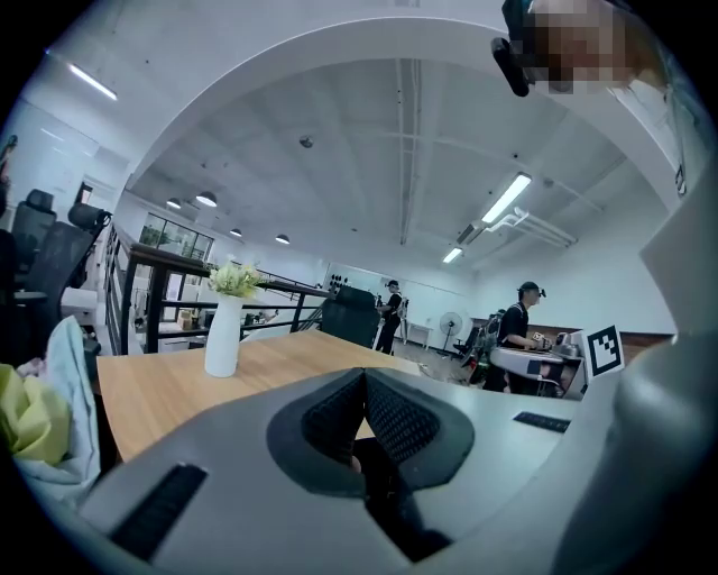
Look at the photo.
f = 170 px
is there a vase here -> yep
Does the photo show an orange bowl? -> nope
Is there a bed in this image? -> nope
